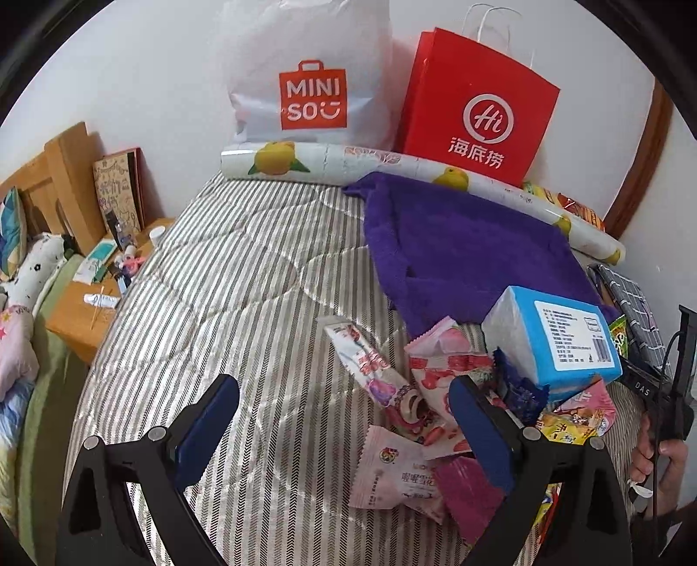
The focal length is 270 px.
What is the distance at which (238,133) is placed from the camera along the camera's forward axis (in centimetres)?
31.8

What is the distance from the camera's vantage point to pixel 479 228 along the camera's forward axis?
0.342 metres

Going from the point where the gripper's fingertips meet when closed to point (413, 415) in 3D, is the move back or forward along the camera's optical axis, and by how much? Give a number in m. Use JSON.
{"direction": "forward", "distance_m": 0.024}

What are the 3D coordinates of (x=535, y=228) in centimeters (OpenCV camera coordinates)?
(31.9, -12.4, 35.2)

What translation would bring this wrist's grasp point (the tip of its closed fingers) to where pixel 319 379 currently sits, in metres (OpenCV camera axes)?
(-0.017, 0.021, 0.055)

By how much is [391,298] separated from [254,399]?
126mm

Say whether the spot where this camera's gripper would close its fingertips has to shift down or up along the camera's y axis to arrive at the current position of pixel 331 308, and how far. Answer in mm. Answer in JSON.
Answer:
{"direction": "up", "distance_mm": 29}

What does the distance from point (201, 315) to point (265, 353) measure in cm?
6.9

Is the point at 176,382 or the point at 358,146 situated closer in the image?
the point at 176,382

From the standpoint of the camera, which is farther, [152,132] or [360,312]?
[152,132]

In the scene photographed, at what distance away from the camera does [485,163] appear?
1.141 feet

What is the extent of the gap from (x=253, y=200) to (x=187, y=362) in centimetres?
22.7

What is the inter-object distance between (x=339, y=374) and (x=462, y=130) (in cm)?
38.1

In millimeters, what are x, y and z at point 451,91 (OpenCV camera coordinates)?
(150, -296, 265)

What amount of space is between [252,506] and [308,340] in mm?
129

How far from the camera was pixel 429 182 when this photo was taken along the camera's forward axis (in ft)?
1.092

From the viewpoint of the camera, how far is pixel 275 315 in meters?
0.214

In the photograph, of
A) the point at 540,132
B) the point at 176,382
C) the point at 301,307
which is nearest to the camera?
the point at 176,382

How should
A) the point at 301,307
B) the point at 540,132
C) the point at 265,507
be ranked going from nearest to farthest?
the point at 265,507 → the point at 301,307 → the point at 540,132

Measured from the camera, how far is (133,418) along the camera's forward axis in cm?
13.6

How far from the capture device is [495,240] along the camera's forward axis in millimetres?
332

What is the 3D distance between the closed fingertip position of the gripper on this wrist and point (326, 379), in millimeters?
61

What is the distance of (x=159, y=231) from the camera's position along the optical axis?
1.335 feet

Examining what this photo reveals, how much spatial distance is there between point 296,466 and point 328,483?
23 millimetres

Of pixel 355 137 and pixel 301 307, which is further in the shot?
pixel 355 137

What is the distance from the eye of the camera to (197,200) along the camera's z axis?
1.001 ft

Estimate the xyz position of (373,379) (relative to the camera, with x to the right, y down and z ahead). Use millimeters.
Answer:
(19, 50, 166)
